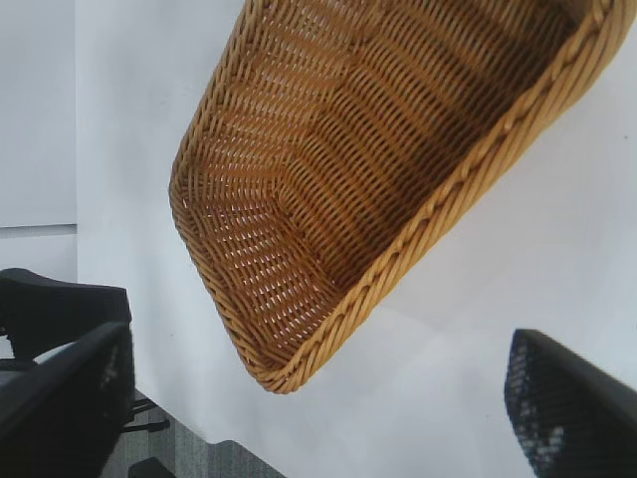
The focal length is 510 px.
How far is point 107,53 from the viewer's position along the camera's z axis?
651 millimetres

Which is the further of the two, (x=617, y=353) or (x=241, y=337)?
(x=241, y=337)

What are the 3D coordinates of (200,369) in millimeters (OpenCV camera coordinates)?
(-142, 143, 538)

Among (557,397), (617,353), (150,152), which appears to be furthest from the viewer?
(150,152)

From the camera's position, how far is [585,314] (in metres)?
0.254

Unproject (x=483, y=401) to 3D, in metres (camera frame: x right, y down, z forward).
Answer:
(0.085, 0.096, 0.297)

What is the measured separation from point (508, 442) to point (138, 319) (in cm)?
48.9

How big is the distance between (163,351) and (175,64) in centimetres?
32.3

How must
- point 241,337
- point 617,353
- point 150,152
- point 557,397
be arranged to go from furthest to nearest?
point 150,152, point 241,337, point 617,353, point 557,397

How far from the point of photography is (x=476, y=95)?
0.288 metres

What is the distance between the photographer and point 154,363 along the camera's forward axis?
2.015 ft

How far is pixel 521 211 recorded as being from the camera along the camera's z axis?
27.2 centimetres

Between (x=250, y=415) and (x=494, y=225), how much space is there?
308 millimetres

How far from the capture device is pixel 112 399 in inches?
4.28

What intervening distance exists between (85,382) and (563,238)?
230 mm

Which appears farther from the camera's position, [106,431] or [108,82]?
[108,82]

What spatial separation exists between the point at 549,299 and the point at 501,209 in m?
0.053

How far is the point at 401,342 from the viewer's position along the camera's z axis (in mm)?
335

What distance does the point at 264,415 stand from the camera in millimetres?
460

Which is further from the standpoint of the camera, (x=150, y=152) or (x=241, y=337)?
(x=150, y=152)

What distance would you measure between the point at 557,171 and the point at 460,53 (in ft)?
0.294

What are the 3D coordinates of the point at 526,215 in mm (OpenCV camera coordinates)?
(100, -10, 270)

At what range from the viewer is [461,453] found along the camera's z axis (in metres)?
0.312
